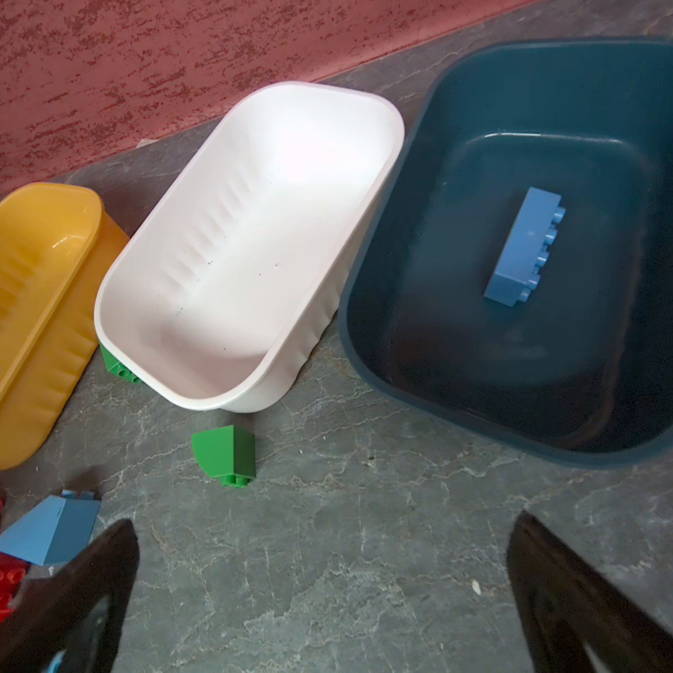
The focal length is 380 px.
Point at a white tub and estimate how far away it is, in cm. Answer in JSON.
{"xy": [252, 233], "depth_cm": 34.3}
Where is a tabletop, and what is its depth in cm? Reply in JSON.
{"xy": [368, 525], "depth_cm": 22.8}
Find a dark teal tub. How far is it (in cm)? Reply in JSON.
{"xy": [456, 360], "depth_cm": 24.6}
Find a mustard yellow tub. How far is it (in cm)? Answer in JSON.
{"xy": [48, 385], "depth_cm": 30.9}
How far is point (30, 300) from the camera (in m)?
0.405
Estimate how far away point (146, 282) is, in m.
0.300
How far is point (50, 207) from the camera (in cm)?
38.8
